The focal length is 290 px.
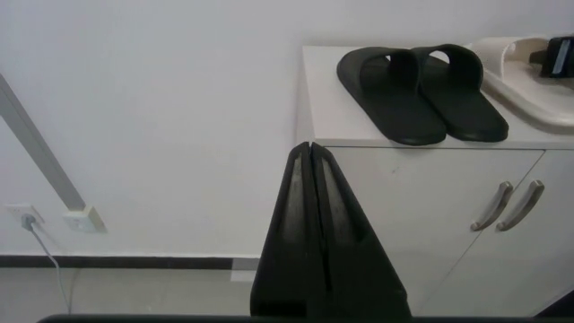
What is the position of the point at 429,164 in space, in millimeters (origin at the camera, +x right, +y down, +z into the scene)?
(144, 0, 289)

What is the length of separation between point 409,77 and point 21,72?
60.3 centimetres

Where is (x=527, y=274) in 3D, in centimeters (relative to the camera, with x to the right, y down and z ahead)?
(38.7, 17.5, 45.7)

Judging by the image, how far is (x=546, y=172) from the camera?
0.309 metres

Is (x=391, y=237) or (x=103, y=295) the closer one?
(x=391, y=237)

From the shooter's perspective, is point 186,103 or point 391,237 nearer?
point 391,237

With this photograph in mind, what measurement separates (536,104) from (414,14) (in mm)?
235

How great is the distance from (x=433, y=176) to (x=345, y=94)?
128mm

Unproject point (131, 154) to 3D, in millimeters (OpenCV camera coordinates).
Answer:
(-312, -21, 594)

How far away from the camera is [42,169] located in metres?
0.594

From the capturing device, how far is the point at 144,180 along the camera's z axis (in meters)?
0.639

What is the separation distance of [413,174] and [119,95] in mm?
492

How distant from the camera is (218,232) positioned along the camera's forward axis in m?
0.763

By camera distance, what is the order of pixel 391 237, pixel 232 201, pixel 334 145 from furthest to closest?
pixel 232 201, pixel 391 237, pixel 334 145

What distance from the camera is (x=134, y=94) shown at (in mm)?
512

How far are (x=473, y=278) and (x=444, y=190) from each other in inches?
9.63

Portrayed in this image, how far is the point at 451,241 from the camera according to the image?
38.8 centimetres

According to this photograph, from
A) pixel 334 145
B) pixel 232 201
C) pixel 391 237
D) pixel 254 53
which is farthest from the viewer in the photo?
pixel 232 201

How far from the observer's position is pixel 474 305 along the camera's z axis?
0.528 metres

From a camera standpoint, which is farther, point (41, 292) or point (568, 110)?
point (41, 292)

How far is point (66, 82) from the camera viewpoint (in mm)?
496

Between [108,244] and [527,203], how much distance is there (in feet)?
2.939

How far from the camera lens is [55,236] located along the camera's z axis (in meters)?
0.757
